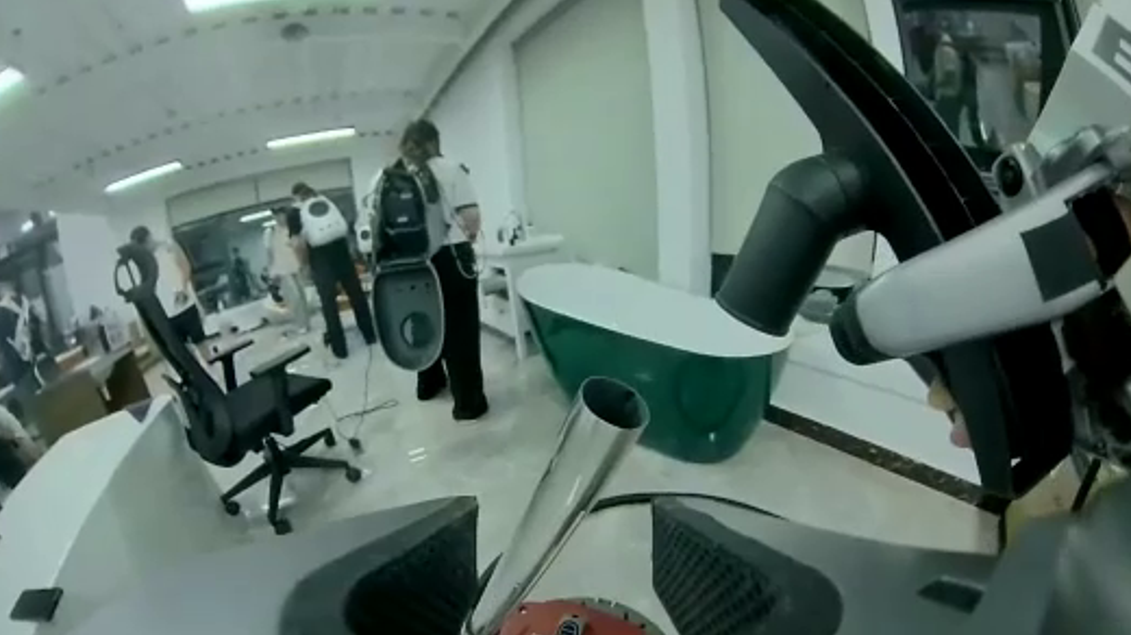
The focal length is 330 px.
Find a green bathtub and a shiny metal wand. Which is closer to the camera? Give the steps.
Green bathtub: pixel (660, 359), depth ≈ 108.0 cm
Shiny metal wand: pixel (553, 507), depth ≈ 15.1 cm
Comparison: 15.1 < 108.0
Closer: shiny metal wand
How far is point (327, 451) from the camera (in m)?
1.40
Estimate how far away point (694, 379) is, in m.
1.05
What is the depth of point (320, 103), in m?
3.05
